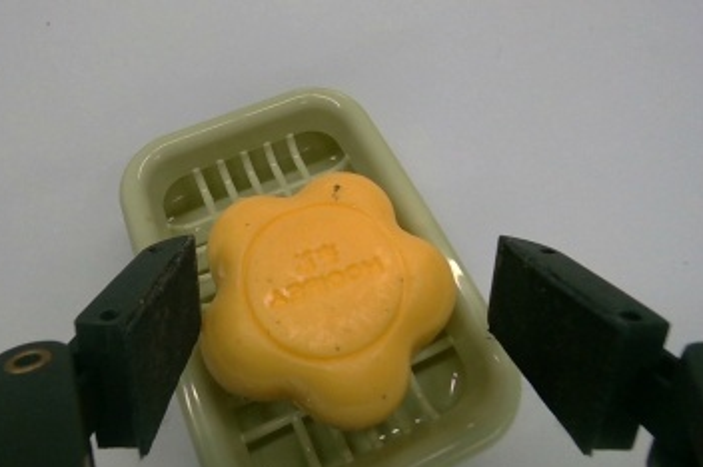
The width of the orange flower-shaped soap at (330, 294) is 5.9 cm.
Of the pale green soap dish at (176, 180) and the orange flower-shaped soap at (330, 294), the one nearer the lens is the orange flower-shaped soap.
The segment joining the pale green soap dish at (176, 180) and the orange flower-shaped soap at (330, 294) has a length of 7.6 cm.
